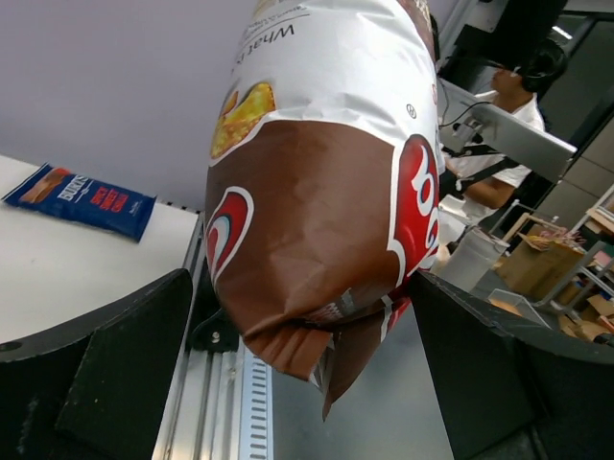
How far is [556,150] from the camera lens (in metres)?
0.792

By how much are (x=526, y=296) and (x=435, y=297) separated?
12.886 feet

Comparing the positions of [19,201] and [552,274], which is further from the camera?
[552,274]

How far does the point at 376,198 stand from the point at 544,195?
4570 millimetres

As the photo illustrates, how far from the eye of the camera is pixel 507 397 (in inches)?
3.21

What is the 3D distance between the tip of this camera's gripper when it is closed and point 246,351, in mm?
400

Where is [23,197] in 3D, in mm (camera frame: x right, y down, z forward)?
(-432, -54, 560)

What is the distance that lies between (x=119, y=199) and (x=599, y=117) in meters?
4.895

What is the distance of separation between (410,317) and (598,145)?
444.0 centimetres

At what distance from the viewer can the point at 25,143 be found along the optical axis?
2.329 feet

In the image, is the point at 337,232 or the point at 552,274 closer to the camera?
the point at 337,232

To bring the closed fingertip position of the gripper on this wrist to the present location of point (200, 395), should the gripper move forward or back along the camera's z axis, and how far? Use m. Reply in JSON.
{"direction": "forward", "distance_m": 0.287}

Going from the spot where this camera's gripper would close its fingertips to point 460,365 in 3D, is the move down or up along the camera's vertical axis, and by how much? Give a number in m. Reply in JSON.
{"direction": "down", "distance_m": 0.019}

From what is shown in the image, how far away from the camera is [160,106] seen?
706mm

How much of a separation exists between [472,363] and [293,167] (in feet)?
0.240

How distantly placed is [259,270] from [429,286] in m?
0.064

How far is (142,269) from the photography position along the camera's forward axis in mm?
567

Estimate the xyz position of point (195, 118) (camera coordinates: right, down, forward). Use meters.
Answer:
(-0.220, -0.225, 0.726)

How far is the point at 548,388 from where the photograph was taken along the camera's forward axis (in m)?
0.068

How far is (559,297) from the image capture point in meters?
3.517

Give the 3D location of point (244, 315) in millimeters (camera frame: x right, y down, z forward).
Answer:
(-18, 23, 103)

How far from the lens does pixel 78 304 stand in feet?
1.543

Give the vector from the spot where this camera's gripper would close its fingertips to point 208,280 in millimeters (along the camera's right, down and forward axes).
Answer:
(-149, 52, 418)

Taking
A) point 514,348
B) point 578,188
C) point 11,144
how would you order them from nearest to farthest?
point 514,348 → point 11,144 → point 578,188

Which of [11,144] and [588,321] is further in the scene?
[588,321]

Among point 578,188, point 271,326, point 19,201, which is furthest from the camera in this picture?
point 578,188

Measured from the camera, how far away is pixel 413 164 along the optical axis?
12.3 centimetres
